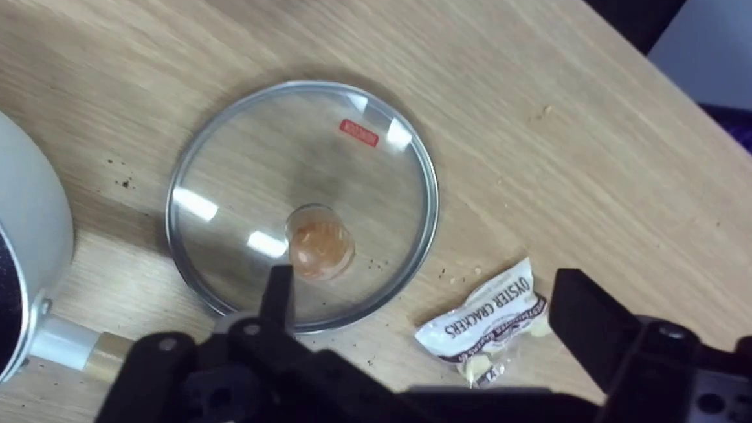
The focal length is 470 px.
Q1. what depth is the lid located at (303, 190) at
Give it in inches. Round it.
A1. 12 inches

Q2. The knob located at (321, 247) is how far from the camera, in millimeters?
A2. 250 millimeters

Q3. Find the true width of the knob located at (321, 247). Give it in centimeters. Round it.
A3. 3 centimeters

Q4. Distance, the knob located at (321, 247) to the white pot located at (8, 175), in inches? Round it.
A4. 6 inches

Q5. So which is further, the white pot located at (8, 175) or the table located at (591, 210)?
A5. The table

